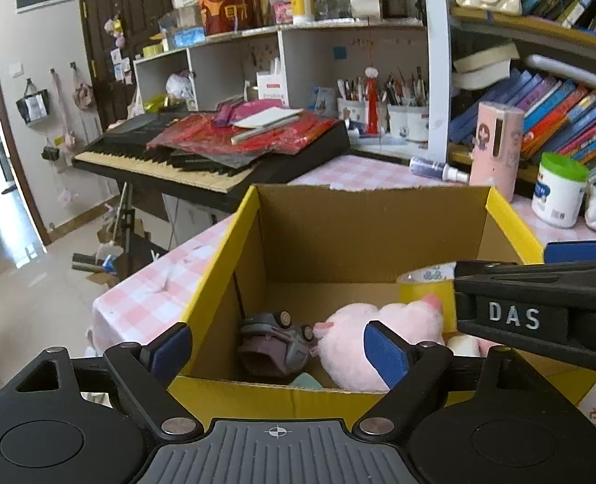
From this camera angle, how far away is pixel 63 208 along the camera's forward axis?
6.670ft

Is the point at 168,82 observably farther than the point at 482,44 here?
Yes

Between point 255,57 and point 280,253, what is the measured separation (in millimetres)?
1008

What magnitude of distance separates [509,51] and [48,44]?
2.56 metres

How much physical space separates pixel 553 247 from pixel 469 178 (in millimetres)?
440

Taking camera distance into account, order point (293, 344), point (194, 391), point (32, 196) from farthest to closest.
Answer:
point (32, 196)
point (293, 344)
point (194, 391)

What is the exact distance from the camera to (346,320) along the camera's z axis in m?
0.24

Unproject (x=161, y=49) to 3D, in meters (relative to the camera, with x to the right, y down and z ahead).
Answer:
(-0.512, -0.743, 1.066)

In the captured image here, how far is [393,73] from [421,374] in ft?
3.04

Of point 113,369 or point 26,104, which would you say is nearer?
point 113,369

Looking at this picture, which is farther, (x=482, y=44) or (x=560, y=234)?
(x=482, y=44)

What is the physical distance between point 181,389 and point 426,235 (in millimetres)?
264

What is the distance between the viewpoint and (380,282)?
357mm

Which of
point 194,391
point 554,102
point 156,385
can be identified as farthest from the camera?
point 554,102

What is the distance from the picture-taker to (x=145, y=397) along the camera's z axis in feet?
0.22

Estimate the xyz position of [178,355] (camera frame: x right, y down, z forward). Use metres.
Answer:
(-0.045, 0.043, 0.116)

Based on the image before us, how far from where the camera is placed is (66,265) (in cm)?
176.9

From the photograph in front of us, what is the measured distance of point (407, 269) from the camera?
34.3 centimetres

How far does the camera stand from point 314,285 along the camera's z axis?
362 mm

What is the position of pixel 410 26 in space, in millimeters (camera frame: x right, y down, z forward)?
(241, -448, 574)

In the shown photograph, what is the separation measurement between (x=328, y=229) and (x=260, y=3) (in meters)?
0.83

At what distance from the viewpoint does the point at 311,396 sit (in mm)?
131

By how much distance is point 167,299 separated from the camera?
1.172 ft
